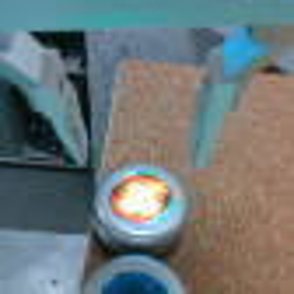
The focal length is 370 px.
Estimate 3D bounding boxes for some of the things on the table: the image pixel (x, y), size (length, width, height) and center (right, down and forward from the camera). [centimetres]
round silver tin: [159, 236]; [6.3, 6.2, 3.9]; [-0.5, 5.0, 27.1] cm

